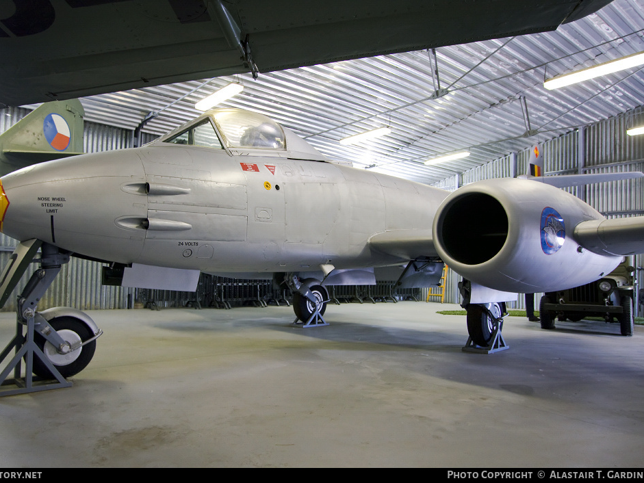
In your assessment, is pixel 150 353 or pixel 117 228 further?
pixel 150 353

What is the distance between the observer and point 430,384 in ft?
13.4

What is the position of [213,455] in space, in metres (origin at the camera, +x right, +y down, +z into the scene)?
(-0.60, 1.18, 2.31)

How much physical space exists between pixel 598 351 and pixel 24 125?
11666 millimetres

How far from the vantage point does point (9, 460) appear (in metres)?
2.20

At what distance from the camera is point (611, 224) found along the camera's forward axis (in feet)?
13.8

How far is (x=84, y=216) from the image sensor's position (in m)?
4.08

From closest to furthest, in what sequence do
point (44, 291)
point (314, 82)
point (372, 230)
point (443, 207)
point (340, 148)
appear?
1. point (44, 291)
2. point (443, 207)
3. point (372, 230)
4. point (314, 82)
5. point (340, 148)

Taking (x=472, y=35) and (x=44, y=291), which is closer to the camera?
(x=472, y=35)

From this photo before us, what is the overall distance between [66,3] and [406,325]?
8.24 m

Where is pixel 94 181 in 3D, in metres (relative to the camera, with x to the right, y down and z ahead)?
(-2.29, -0.60, 4.18)

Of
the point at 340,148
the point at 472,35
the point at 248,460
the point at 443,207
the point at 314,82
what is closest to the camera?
the point at 248,460

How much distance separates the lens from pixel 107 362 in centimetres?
479

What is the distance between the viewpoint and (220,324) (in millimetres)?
8873

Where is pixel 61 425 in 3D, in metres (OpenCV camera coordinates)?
(-1.74, 1.23, 2.76)

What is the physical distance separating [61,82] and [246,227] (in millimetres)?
2521

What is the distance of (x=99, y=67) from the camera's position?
3.22 metres

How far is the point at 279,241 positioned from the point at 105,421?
3.23m

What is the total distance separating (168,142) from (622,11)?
972 cm

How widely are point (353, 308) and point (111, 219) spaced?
10.9 m

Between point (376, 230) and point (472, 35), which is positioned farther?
point (376, 230)

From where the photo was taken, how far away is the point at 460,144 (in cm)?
1581

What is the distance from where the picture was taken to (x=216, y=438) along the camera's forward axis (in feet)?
8.39
